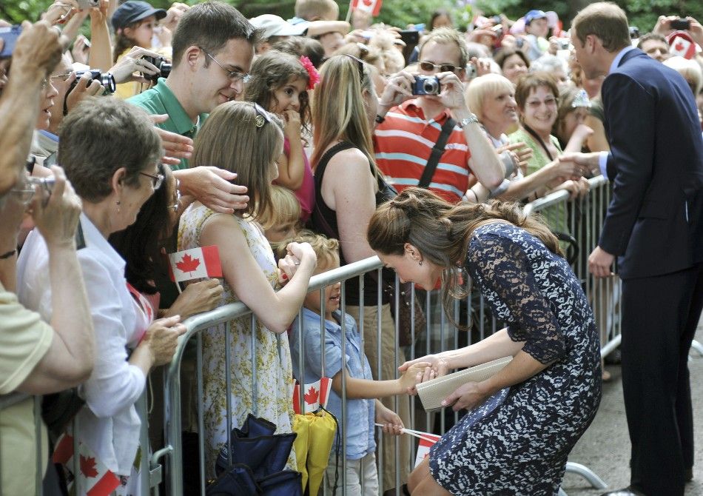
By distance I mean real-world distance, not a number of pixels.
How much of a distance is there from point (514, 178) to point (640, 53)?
3.83 feet

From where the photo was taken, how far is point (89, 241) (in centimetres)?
259

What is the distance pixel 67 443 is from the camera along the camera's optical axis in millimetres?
2668

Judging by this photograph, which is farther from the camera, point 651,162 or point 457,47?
point 457,47

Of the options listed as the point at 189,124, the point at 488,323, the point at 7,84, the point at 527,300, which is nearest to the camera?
the point at 7,84

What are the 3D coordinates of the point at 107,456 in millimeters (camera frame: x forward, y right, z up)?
(2607, -654, -559)

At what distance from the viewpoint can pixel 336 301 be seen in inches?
155

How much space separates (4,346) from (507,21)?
13.5m

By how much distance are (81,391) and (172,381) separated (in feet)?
1.38

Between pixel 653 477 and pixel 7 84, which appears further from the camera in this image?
pixel 653 477

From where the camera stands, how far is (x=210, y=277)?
10.2 feet

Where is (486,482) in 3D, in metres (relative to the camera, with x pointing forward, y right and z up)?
(3.38, 0.47, -0.81)

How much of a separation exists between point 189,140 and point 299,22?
3263 millimetres

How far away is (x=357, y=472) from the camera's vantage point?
13.1 ft

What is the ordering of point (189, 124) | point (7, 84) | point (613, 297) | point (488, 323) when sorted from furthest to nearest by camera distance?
point (613, 297) → point (488, 323) → point (189, 124) → point (7, 84)

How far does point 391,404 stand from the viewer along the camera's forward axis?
4484 mm

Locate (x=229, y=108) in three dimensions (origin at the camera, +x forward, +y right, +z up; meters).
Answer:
(3.34, -0.42, 0.48)

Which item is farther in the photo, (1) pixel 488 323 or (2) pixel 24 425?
(1) pixel 488 323

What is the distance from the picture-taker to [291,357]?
12.7 feet

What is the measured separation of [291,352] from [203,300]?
863 mm

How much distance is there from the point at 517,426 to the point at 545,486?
27 centimetres

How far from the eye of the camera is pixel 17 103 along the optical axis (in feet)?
7.26

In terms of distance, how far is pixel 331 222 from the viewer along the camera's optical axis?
436 centimetres
